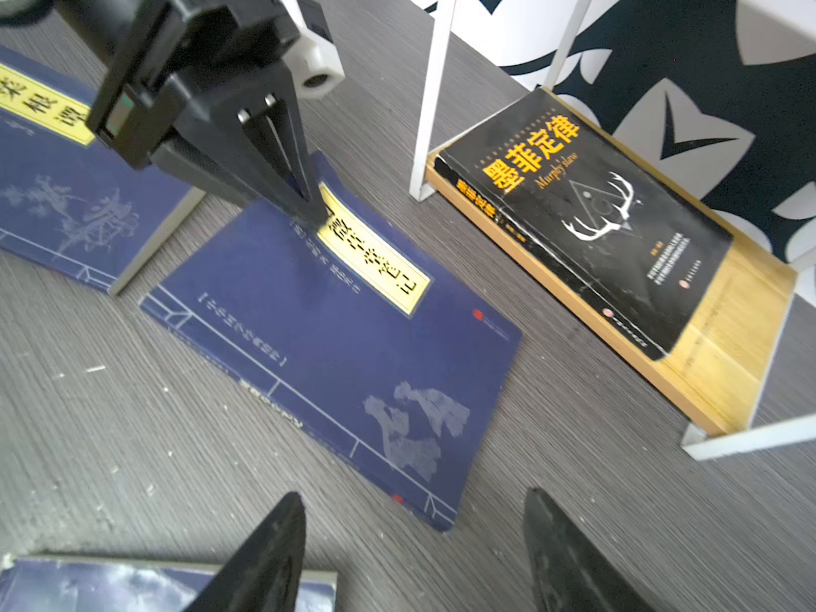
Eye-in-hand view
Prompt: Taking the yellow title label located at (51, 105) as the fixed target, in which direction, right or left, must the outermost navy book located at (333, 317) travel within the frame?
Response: Left

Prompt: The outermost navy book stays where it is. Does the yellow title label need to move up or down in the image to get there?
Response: Down

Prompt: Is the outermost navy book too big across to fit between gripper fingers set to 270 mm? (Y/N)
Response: N

